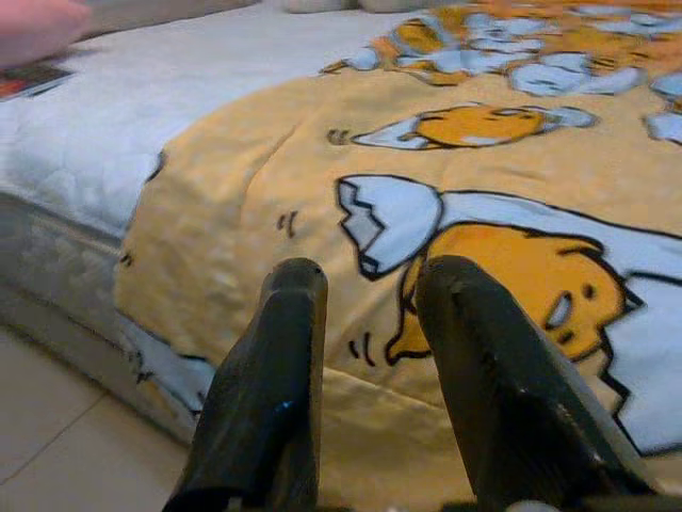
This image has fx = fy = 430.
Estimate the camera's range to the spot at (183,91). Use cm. 75.6 centimeters.
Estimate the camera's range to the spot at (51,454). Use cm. 84.3 centimeters.
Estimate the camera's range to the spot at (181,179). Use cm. 43.0 centimeters.
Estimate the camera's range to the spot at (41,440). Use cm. 86.9 centimeters.
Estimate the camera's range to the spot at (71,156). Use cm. 59.6 centimeters.
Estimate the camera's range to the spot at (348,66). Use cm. 64.9 centimeters.
